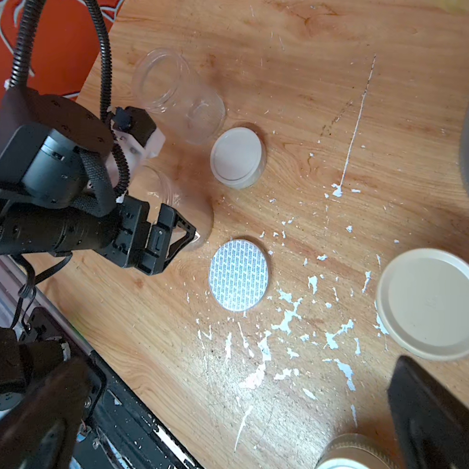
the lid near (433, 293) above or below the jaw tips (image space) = Above
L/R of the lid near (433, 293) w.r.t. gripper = Right
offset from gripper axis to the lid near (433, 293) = Right: 15.8 centimeters, down: 9.8 centimeters
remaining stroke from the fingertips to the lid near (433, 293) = 13.8 centimeters
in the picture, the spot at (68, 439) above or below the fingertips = Below
